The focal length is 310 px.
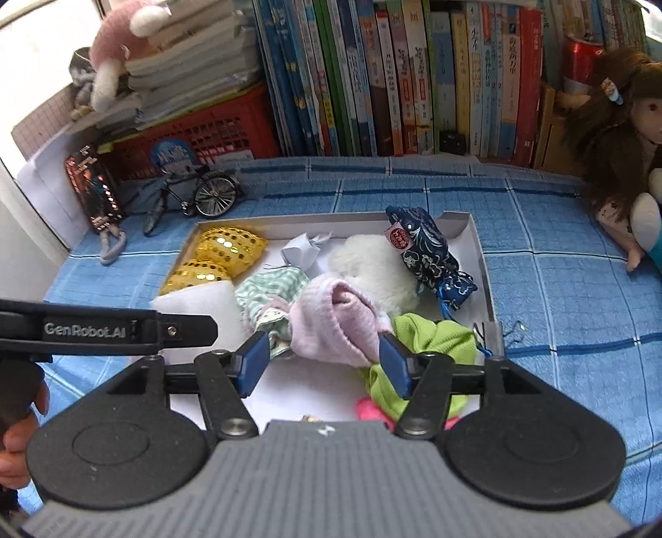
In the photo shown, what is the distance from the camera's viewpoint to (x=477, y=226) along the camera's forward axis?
1.001ft

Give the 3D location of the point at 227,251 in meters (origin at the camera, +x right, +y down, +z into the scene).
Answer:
(-0.103, -0.013, 0.303)

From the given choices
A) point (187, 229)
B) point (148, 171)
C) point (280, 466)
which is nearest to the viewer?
point (280, 466)

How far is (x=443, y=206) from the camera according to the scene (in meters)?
0.336

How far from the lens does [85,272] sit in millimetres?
391

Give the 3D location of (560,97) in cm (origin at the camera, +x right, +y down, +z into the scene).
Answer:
(29.9, -21.6, 26.8)

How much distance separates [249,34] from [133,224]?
1.174 feet

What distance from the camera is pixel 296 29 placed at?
0.947 feet

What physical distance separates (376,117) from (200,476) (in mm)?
441

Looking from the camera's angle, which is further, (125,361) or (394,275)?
(125,361)

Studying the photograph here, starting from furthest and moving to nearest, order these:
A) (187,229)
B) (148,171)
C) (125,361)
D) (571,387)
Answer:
(148,171), (187,229), (125,361), (571,387)

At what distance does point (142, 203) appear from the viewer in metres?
0.477

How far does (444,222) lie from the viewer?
0.943 ft

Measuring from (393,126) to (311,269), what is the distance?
24.6cm

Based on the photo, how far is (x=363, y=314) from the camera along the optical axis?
177mm

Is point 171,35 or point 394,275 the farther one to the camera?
point 171,35

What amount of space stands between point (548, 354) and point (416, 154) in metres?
0.338

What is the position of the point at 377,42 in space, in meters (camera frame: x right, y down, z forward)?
(0.062, -0.280, 0.310)

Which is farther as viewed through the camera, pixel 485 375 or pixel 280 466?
pixel 485 375

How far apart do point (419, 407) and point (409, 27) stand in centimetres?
40.2

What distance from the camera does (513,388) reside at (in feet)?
0.238

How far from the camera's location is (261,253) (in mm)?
329

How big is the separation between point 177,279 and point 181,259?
48 millimetres
